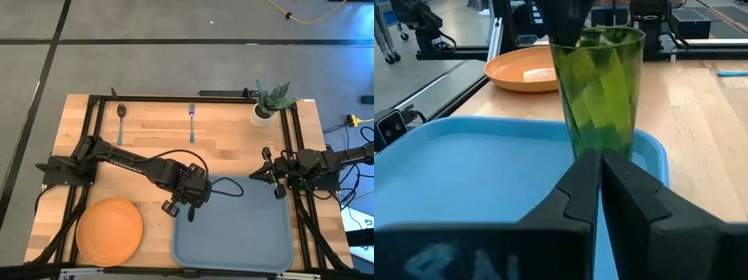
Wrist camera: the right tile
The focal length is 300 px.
Depth-wise, along the approach, the cup located at [599, 90] lies in front of the fingers by 161 mm.
